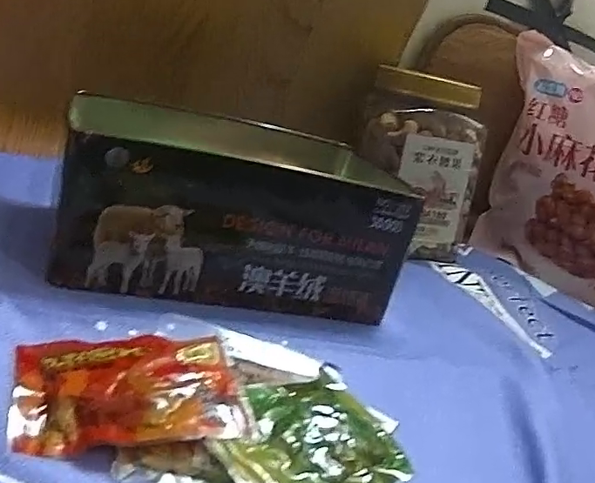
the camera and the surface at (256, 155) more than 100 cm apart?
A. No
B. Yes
A.
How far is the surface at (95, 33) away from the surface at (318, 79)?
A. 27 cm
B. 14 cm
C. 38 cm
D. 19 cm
D.
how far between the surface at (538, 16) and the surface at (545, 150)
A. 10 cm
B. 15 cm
B.
